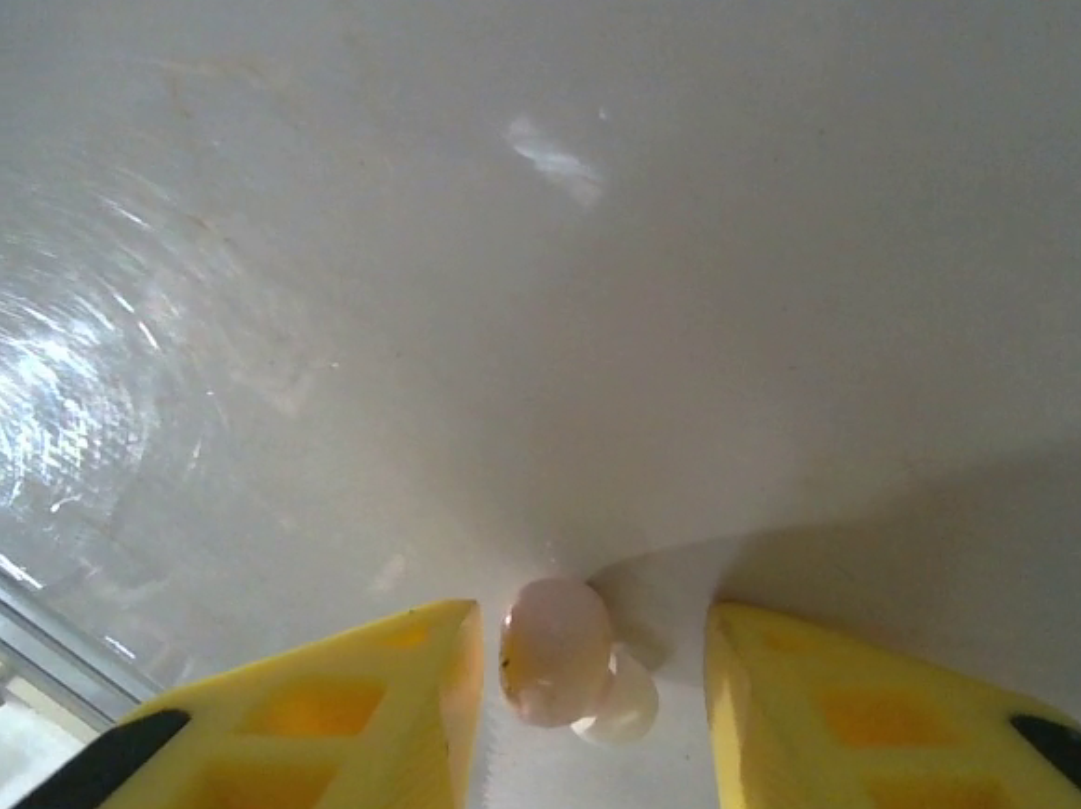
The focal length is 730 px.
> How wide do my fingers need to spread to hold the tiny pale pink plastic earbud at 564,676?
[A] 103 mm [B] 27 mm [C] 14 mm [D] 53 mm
C
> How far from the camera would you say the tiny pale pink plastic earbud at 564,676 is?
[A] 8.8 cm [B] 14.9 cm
A
